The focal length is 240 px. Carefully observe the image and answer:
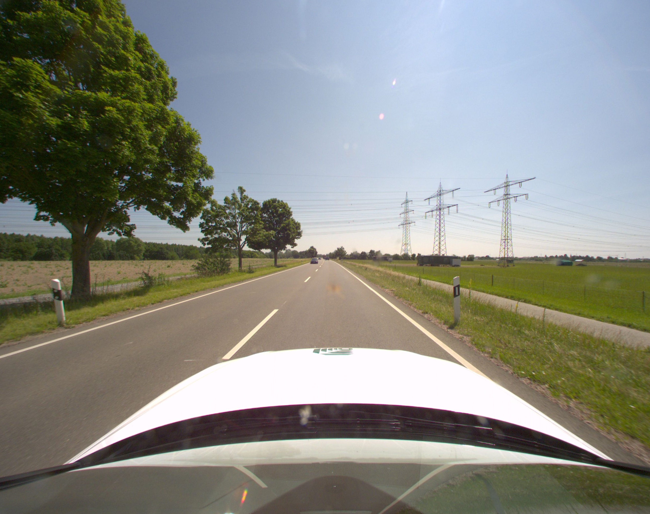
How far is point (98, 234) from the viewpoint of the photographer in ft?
31.9

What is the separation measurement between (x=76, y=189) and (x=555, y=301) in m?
22.9

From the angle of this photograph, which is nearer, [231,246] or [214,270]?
[214,270]

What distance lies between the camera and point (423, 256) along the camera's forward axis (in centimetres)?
7729

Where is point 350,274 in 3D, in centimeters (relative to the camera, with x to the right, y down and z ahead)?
(177, 159, 2030)

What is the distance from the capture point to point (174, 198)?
10.8 m

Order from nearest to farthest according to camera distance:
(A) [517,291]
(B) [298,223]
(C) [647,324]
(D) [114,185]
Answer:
(D) [114,185], (C) [647,324], (A) [517,291], (B) [298,223]

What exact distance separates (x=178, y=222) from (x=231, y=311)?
25.3 ft

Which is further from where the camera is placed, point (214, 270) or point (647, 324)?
point (214, 270)

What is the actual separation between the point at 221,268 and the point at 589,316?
22849 mm

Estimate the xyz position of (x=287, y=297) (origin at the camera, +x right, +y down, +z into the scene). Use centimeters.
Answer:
(-162, 156, 929)

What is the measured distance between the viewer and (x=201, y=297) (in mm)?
9522

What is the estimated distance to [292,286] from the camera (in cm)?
1295

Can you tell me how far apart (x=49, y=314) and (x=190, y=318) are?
4.15 m

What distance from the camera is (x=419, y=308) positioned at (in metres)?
7.24

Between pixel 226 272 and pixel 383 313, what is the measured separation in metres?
18.2

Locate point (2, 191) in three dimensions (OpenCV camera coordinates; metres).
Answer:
(-11.04, -2.13, 8.22)

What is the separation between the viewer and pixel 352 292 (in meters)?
10.3

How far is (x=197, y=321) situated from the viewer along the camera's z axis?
591 centimetres

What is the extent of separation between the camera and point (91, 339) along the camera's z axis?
464 cm

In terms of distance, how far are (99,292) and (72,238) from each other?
2.21m

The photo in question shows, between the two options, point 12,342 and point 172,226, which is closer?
point 12,342

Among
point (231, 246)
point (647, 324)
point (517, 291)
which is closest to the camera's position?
point (647, 324)
